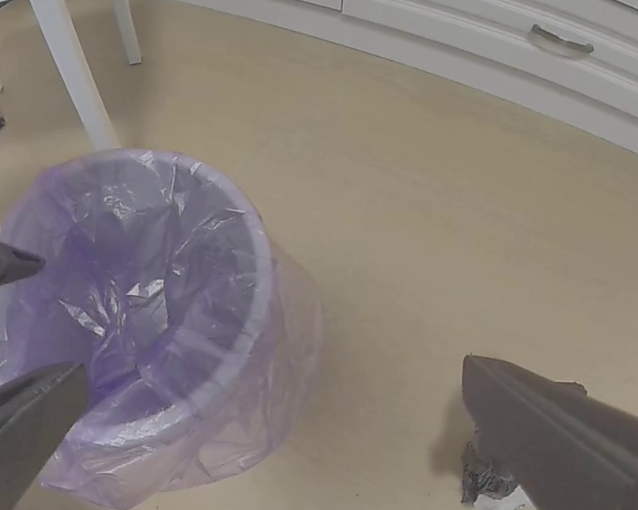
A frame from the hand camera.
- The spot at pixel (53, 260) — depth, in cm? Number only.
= 29.8
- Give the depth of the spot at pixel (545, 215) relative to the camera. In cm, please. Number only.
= 60.6
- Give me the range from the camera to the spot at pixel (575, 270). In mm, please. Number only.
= 564
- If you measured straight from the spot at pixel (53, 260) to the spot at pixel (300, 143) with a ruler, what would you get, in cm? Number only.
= 44.1
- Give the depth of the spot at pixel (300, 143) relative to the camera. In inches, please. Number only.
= 25.5
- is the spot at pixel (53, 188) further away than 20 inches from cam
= No.
